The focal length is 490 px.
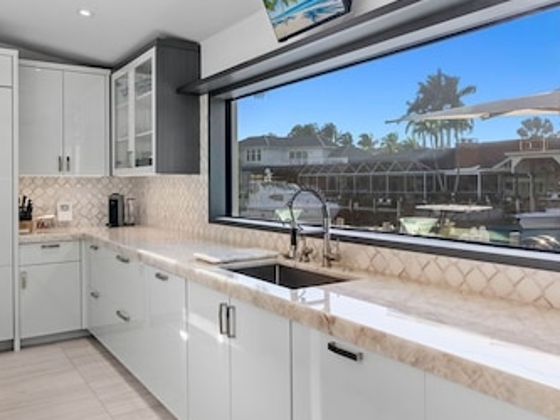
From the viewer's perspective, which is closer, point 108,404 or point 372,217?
point 372,217

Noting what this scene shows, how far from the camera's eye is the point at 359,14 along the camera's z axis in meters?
2.16

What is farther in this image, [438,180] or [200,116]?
[200,116]

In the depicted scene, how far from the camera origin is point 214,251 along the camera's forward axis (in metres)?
2.92

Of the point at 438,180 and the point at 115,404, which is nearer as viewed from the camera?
the point at 438,180

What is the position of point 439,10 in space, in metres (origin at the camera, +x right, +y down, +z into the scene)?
(0.63, -0.78, 1.88)

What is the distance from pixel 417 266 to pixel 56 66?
3.62m

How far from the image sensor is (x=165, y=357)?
2766mm

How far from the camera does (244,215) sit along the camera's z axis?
11.9 feet

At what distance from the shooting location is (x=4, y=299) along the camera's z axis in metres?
3.92

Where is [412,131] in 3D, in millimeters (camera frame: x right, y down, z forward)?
(643, -381, 2348)

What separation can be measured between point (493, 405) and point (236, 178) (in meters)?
2.78

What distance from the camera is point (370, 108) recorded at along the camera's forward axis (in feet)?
8.47

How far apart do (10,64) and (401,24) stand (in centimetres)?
319

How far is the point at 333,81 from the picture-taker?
9.31 ft

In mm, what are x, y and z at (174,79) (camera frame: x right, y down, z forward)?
(-788, -977, 3634)

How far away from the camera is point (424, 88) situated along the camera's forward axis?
2.27 metres

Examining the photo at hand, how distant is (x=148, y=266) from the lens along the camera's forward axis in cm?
296

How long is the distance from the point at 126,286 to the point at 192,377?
1098 mm

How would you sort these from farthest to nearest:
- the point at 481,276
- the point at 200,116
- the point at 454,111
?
the point at 200,116 → the point at 454,111 → the point at 481,276

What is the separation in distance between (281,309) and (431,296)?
54 centimetres

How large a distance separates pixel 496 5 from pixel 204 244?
229 cm

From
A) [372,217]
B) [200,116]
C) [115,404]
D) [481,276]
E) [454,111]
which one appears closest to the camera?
[481,276]
